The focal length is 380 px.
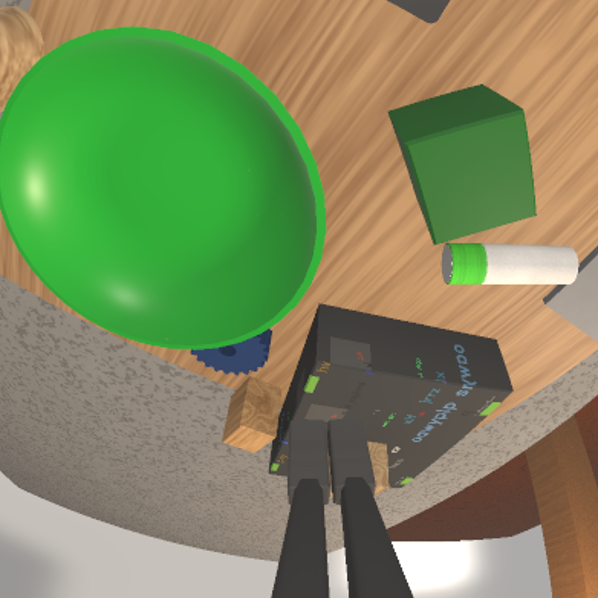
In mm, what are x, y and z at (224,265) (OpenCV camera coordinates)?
(-34, -15, 168)

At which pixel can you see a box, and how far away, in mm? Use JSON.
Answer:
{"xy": [393, 386], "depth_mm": 171}

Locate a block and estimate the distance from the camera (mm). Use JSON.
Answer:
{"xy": [253, 415], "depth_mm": 220}

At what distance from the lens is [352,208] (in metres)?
0.153

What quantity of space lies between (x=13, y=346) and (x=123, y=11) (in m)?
0.271

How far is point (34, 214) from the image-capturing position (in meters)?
0.137

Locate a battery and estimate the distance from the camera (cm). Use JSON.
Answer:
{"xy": [508, 263], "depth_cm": 14.4}

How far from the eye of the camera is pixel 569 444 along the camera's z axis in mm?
1094

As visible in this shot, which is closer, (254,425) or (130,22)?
(130,22)

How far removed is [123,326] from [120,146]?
0.082 meters

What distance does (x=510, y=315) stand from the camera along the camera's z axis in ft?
0.612

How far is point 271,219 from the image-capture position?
0.147 m

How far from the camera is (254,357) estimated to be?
0.652 feet

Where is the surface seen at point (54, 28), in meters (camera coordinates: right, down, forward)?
(-0.098, -0.106, 0.101)

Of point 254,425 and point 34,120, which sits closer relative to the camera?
point 34,120

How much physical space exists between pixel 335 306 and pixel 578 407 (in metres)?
0.245

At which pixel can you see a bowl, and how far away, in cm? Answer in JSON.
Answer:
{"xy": [159, 188], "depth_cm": 14.8}

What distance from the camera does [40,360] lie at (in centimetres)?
25.9

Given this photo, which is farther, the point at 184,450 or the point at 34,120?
the point at 184,450

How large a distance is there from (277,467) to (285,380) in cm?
6.7

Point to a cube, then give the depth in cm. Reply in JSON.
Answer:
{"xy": [467, 161], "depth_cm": 9.7}

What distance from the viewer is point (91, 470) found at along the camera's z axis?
445mm
